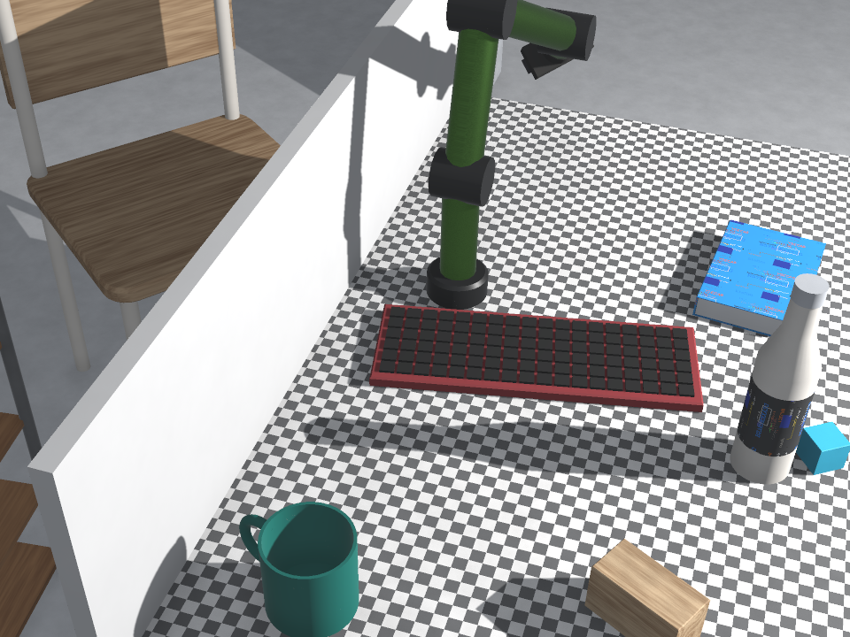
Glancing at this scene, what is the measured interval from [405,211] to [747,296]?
0.452m

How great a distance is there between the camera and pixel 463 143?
124.4 cm

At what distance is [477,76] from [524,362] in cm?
31.2

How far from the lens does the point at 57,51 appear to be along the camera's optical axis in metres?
1.940

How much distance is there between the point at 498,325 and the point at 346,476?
0.276m

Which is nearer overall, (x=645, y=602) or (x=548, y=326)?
(x=645, y=602)

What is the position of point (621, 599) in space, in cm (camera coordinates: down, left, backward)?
(24.2, -16.9, -99.1)

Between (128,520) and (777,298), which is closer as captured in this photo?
(128,520)

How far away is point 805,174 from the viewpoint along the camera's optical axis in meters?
1.607

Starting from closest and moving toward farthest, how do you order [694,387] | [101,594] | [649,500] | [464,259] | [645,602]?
1. [101,594]
2. [645,602]
3. [649,500]
4. [694,387]
5. [464,259]

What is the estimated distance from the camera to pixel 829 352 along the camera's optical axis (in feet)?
4.310

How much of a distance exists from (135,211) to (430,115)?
2.032ft

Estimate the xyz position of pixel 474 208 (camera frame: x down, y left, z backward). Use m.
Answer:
(-0.123, -0.055, -1.291)

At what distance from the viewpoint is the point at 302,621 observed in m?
0.988

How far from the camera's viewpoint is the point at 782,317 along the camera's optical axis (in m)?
1.318

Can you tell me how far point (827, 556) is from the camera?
108.6cm

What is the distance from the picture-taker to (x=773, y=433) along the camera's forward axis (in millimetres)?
1111
